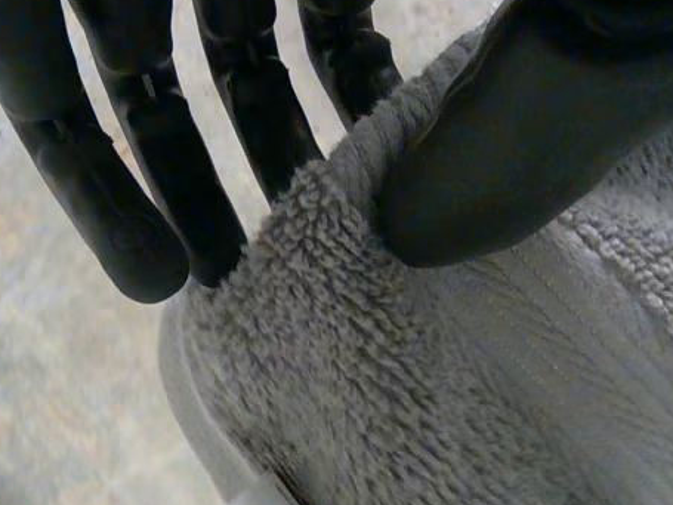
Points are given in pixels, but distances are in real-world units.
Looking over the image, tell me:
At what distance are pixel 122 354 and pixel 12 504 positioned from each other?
18.9cm

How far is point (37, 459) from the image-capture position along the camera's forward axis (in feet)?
1.868

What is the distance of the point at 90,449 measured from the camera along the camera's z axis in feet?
1.911

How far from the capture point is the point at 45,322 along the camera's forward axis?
57.2 cm

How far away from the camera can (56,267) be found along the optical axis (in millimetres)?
575

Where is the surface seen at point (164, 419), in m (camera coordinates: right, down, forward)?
(-0.183, 0.178, 0.601)

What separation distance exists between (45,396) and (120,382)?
0.248ft

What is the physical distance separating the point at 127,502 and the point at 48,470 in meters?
0.089

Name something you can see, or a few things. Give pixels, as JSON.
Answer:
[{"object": "towel", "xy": [502, 433]}]

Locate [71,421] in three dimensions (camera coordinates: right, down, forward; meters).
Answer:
(-0.275, 0.175, 0.578)

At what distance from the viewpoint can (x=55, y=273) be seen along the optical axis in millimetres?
575

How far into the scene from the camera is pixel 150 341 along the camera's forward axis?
59.8 cm

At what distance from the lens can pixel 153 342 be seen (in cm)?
59.8

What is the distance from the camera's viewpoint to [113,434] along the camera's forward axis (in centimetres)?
58.9

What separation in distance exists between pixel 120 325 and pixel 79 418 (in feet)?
0.348
